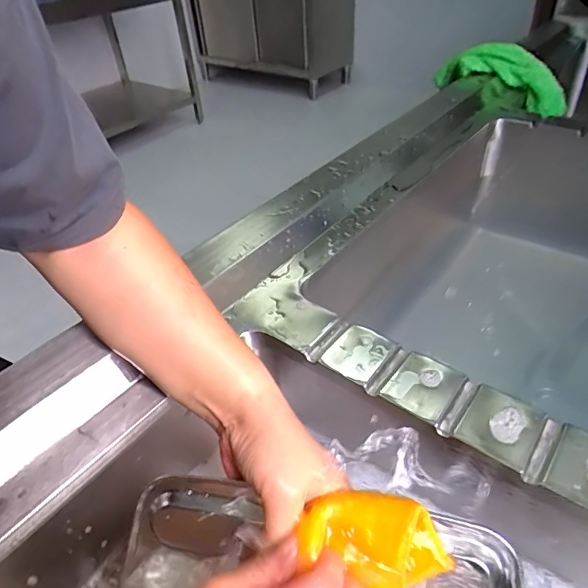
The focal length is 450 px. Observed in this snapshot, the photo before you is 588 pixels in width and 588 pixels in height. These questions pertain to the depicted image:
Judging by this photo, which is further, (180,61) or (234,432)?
(180,61)

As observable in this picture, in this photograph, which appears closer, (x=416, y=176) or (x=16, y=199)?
(x=16, y=199)

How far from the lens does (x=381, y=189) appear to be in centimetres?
54.0

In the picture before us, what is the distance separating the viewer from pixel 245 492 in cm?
29.3

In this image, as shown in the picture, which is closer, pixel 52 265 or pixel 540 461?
pixel 540 461

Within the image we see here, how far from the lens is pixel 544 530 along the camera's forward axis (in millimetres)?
287

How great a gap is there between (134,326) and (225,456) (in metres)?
0.11

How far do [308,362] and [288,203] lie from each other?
7.95 inches

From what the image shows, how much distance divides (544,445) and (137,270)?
28.8 centimetres

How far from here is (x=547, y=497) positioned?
26.5 centimetres

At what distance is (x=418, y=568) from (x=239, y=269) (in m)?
0.27

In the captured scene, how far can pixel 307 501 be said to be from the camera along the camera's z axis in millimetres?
275

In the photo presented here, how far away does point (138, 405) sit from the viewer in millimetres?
323

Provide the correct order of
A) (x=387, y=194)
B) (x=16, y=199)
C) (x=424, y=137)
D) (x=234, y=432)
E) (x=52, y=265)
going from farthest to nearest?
(x=424, y=137)
(x=387, y=194)
(x=52, y=265)
(x=234, y=432)
(x=16, y=199)

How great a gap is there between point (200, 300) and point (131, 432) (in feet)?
0.34

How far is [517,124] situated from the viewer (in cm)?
68.3

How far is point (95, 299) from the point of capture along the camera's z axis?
0.31 metres

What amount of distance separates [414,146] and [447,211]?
0.13 m

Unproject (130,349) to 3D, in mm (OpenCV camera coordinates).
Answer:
(-114, 39, 316)

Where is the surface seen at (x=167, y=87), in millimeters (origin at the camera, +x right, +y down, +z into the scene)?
(-728, -1191, 2607)

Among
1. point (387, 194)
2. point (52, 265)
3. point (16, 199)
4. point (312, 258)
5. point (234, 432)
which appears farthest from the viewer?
point (387, 194)

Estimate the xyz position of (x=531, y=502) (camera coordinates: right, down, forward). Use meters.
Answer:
(0.146, 0.128, 0.278)

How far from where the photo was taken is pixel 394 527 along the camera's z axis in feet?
0.85
